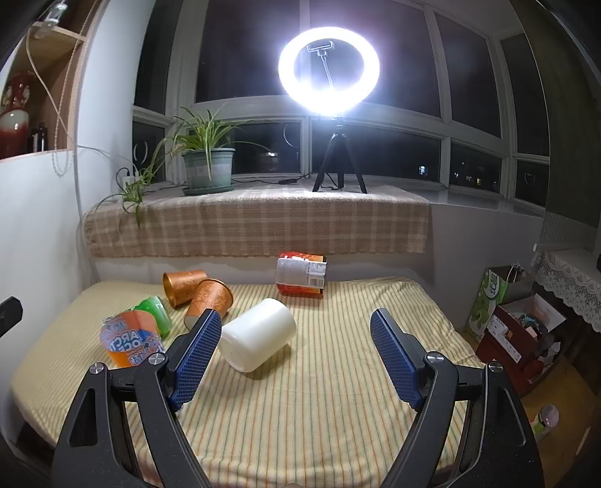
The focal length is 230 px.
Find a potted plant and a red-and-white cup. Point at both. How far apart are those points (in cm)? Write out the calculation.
Potted plant: at (209, 169), depth ≈ 44.5 cm
Red-and-white cup: at (302, 273), depth ≈ 42.7 cm
Offset across the image ≈ 29.2 cm
Depth offset = 44.5 - 42.7 = 1.8 cm
Distance = √(offset across the image² + depth offset²) = √(29.2² + 1.8²) = 29.3 cm
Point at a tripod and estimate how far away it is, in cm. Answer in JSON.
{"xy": [331, 75], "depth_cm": 45.2}
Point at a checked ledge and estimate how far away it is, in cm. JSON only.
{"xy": [255, 225], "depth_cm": 47.5}
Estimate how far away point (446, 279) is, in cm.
56.0
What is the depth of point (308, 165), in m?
1.138
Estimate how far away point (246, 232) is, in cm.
48.0
